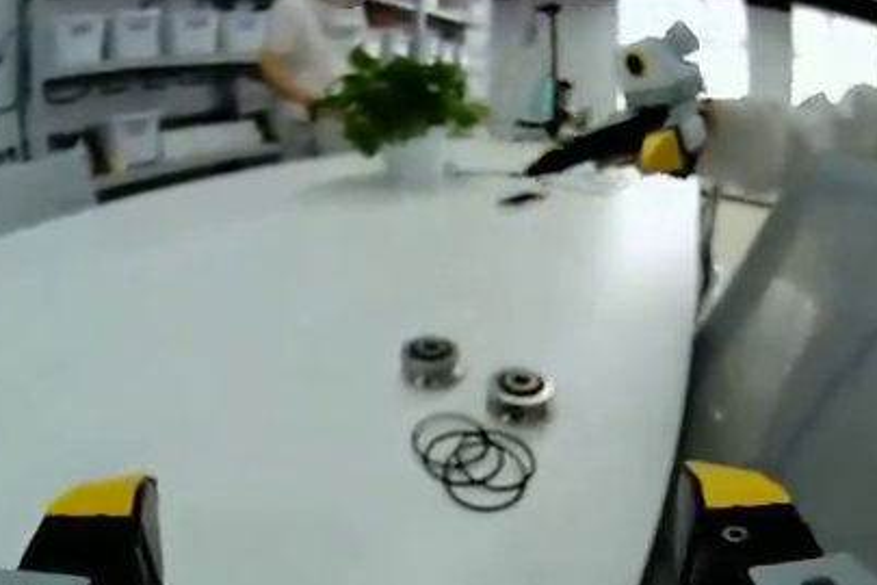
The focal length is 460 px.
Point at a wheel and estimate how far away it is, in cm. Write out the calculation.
Location: (432, 362)
Edge pixels: (401, 362), (457, 362)
Span in the image = 457 - 401 = 56 px
Physical span ≈ 3.8 cm
Distance = focal length × physical span / span in the image = 460 × 3.8 / 56 = 31.2 cm
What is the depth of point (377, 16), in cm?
334.5
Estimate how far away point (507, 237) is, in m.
0.617
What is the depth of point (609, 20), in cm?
425.2
